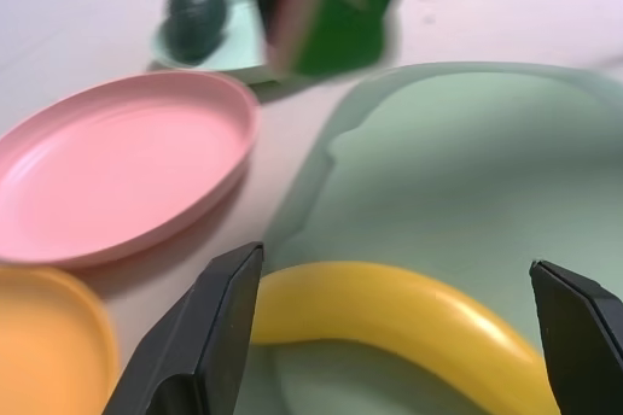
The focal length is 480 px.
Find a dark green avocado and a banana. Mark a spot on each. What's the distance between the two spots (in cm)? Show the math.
Dark green avocado: at (196, 0), depth ≈ 44.3 cm
Banana: at (402, 313), depth ≈ 20.6 cm
Offset in the image plane ≈ 30.9 cm
Depth offset = 44.3 − 20.6 = 23.7 cm
Distance = √(offset in the image plane² + depth offset²) = √(30.9² + 23.7²) = 38.9 cm
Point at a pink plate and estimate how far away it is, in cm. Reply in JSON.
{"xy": [121, 163], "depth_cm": 36.1}
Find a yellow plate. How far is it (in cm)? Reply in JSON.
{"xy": [46, 361], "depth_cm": 24.8}
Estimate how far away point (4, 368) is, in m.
0.249
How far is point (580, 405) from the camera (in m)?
0.097
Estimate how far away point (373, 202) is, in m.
0.303
